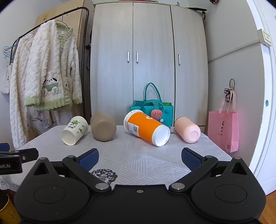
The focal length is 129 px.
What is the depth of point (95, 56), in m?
0.91
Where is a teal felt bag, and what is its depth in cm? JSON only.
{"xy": [168, 117], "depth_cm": 87.0}
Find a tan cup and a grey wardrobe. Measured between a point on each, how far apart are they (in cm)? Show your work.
Tan cup: pixel (103, 126), depth ≈ 35.3 cm
Grey wardrobe: pixel (148, 60), depth ≈ 96.0 cm
Gap across the image ≈ 53.3 cm
Depth gap = 96.0 - 35.3 = 60.7 cm
Distance = sqrt(gap across the image^2 + depth gap^2) = sqrt(53.3^2 + 60.7^2) = 80.8 cm
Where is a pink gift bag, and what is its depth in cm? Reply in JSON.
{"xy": [223, 130], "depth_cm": 76.2}
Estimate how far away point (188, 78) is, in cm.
102.5
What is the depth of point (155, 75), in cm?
99.5
